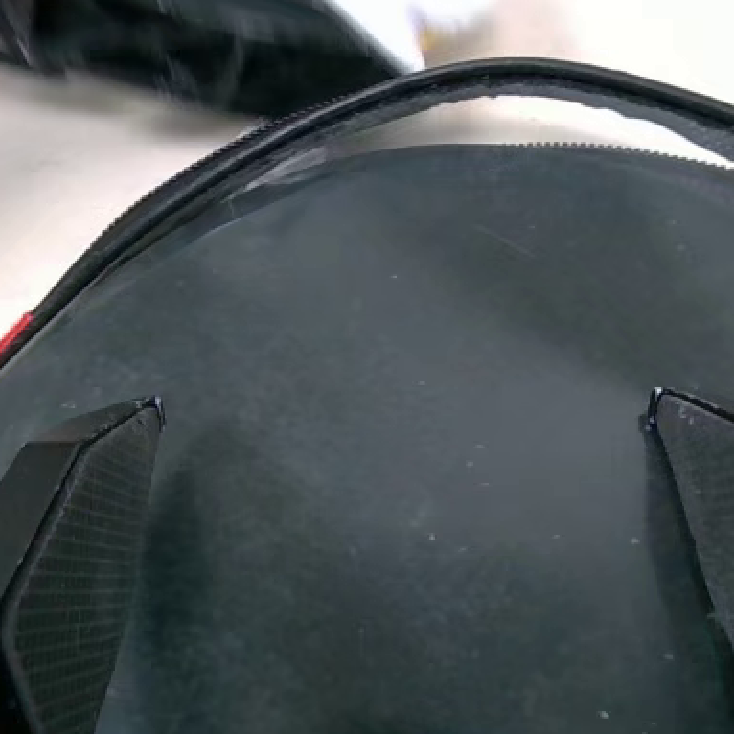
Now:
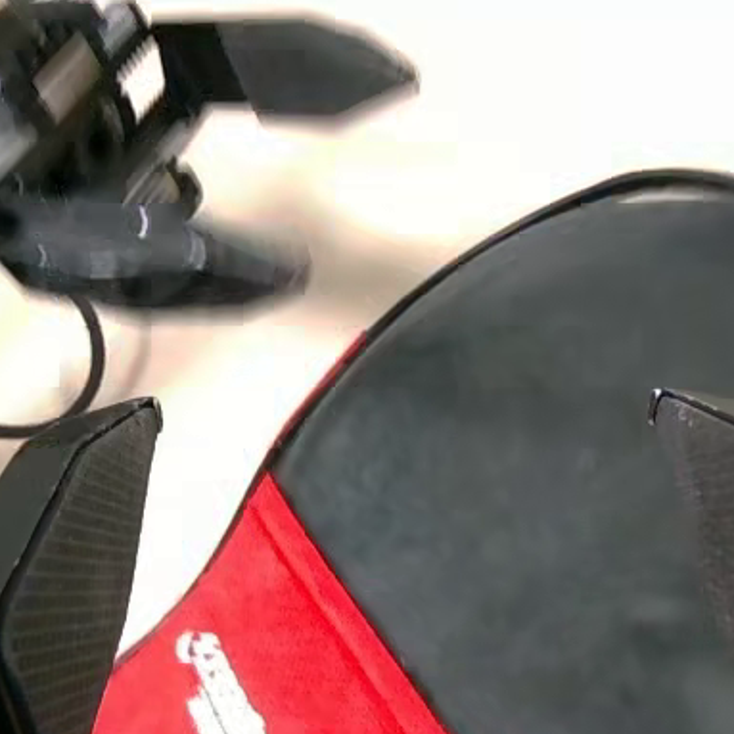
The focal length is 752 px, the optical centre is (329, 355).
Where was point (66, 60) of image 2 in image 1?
out of view
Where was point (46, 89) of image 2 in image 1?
out of view
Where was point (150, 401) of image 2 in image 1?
on the gripper
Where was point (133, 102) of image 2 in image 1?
out of view
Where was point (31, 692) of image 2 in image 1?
on the gripper
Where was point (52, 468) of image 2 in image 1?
on the gripper
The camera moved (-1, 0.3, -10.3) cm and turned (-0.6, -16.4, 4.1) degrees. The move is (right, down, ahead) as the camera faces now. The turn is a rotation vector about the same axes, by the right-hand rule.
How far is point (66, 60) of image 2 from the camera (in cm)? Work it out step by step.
In image 1: out of view, so can't triangulate
Estimated depth: about 18.4 cm
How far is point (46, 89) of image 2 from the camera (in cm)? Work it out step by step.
In image 1: out of view, so can't triangulate
Estimated depth: about 17.9 cm
